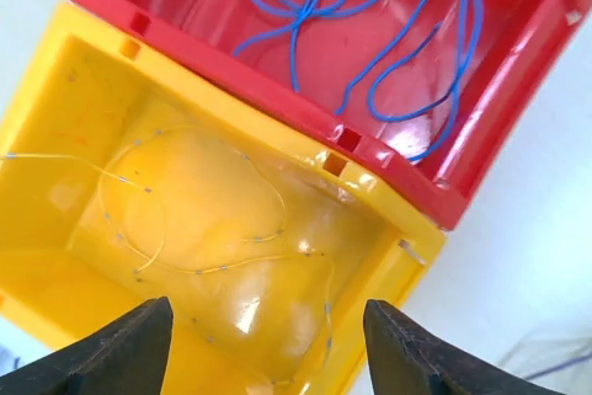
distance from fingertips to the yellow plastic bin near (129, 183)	14.2 centimetres
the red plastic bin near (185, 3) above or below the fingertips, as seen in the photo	above
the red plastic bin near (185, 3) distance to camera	23.8 centimetres
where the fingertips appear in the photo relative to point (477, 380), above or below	above
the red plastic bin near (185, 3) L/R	left
